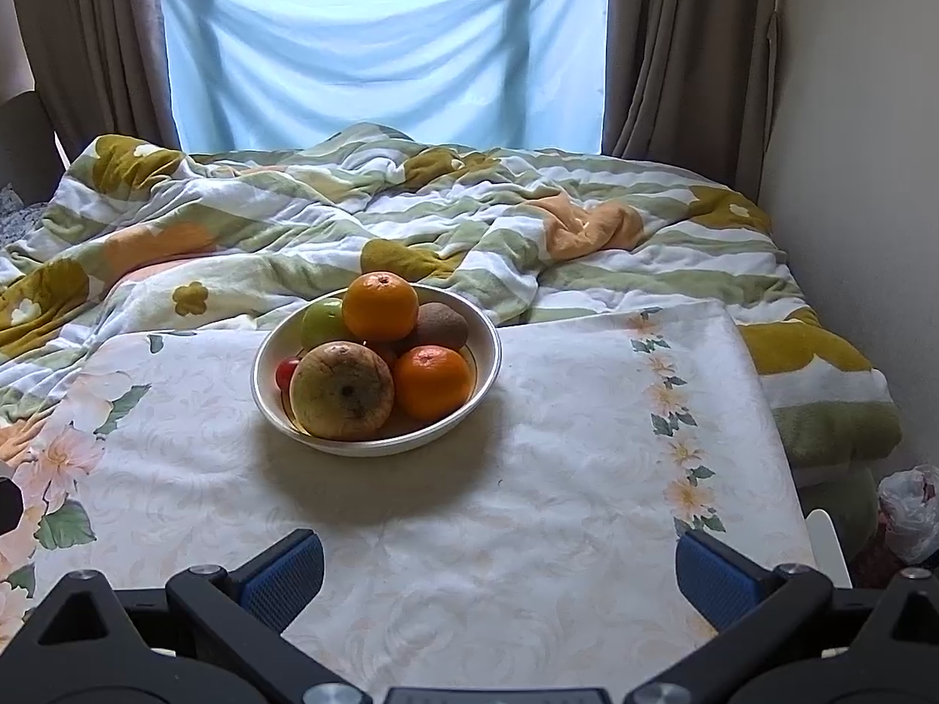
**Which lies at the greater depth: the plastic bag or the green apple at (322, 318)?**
I'd go with the plastic bag.

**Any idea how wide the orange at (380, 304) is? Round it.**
I'd say 2 inches.

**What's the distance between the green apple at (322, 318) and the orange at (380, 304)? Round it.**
It comes to 2 inches.

